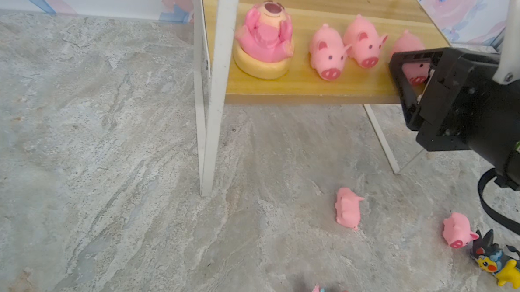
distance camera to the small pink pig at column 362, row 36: 27 cm
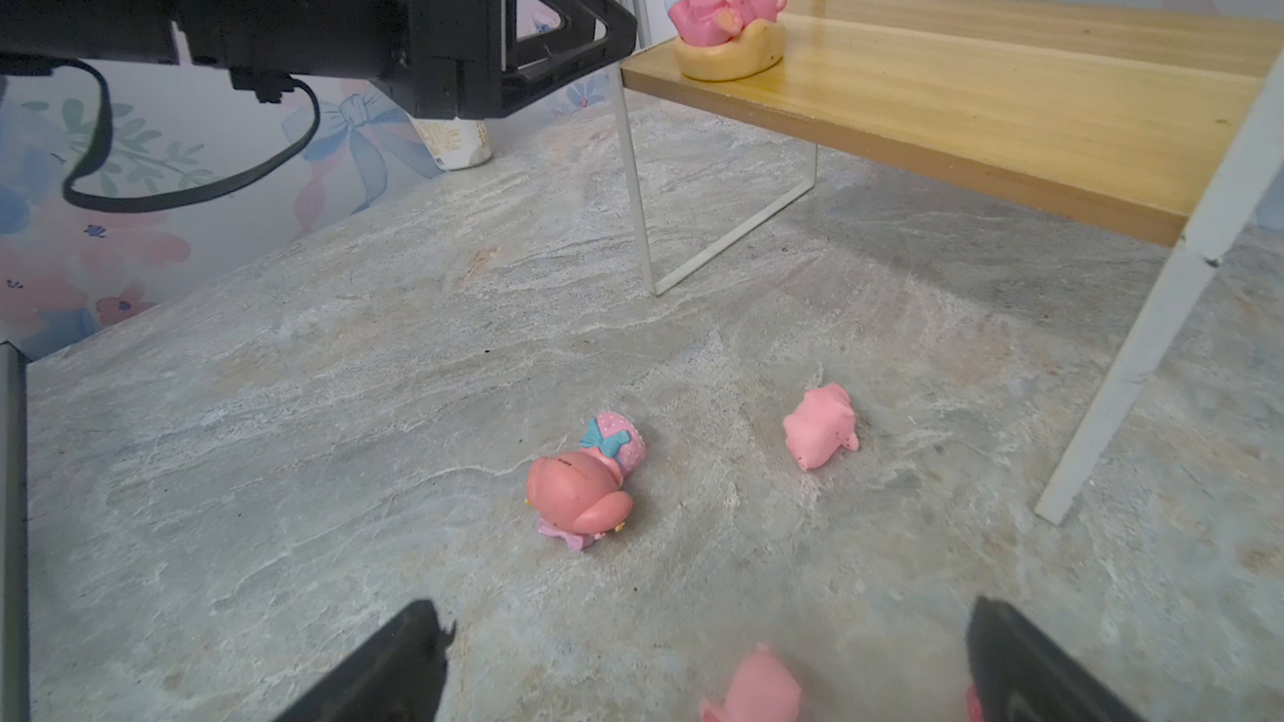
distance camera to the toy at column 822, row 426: 29 cm
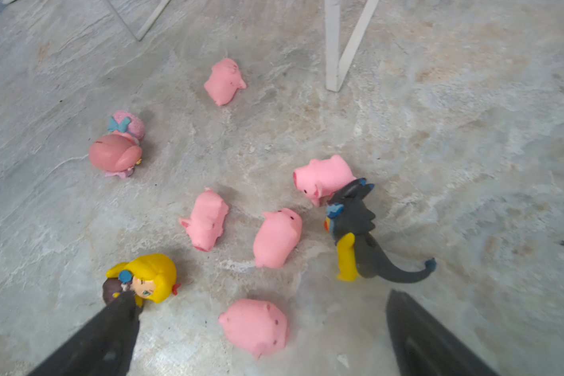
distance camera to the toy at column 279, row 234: 20 cm
